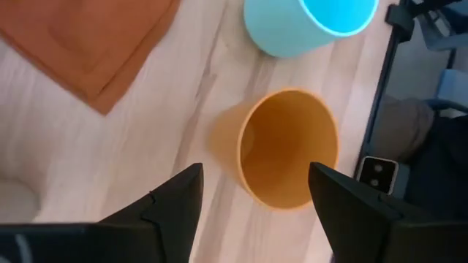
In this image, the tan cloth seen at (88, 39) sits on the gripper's left.
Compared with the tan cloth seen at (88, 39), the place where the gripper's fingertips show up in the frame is lower.
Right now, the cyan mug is 12.9 cm from the gripper tips.
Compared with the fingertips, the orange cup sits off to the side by 2.5 cm to the right.
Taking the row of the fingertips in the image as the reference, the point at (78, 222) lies below it.
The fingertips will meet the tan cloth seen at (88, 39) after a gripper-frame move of 12.5 cm to the left, 6.2 cm up and 9.9 cm forward.
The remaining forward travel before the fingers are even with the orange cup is 10.4 cm.
